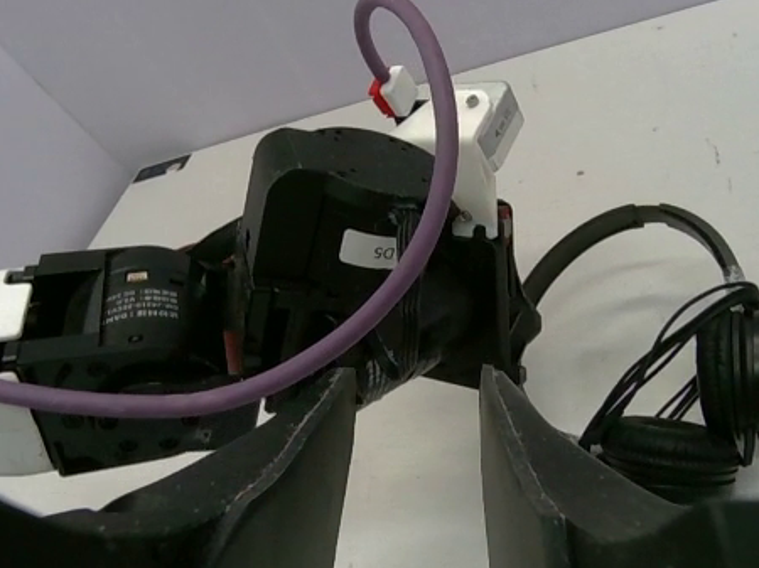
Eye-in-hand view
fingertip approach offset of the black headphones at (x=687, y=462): 6.8 cm
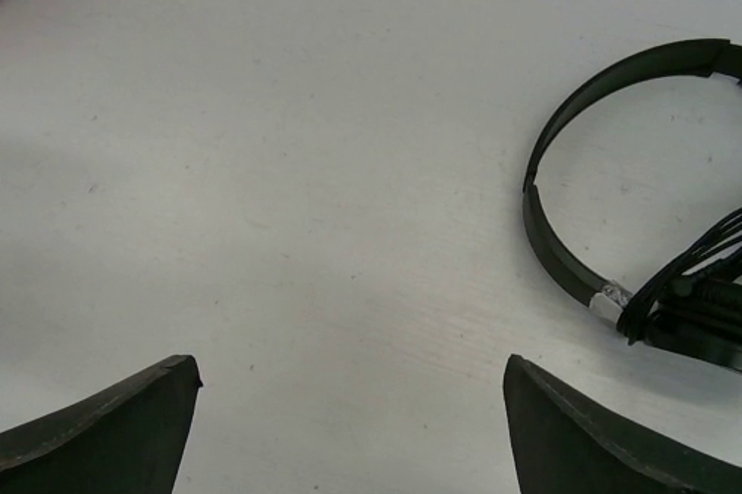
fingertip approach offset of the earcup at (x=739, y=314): 6.6 cm
